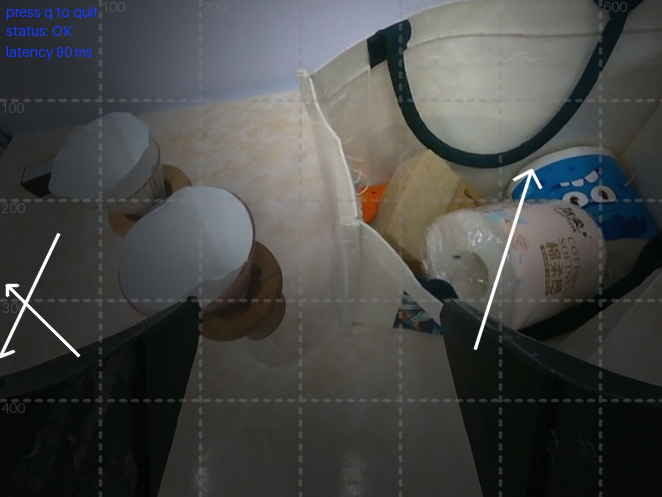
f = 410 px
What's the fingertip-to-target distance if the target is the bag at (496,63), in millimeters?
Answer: approximately 304 mm
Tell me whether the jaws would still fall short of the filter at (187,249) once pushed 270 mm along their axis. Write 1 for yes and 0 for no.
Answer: 0
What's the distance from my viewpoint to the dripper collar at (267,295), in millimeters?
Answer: approximately 353 mm
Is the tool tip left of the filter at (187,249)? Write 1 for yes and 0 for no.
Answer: 0
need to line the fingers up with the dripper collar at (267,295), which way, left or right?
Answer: left
